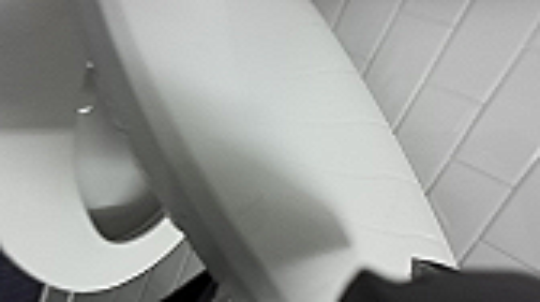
The spot at pixel x=413, y=75 is farther from the camera than the spot at pixel x=65, y=239 by 10.7 cm.
The spot at pixel x=470, y=223 appears at a camera distance of 41.9 cm.
Out of the spot at pixel x=435, y=184 and the spot at pixel x=69, y=239, the one further from the camera is the spot at pixel x=435, y=184.
The camera is separated from the spot at pixel x=464, y=24 by 41.5 cm.
Along the camera's viewing axis, the spot at pixel x=477, y=91 is 41.2 cm out.
The distance separating the spot at pixel x=65, y=239 and the spot at pixel x=69, y=239 is roughly 0.5 cm.
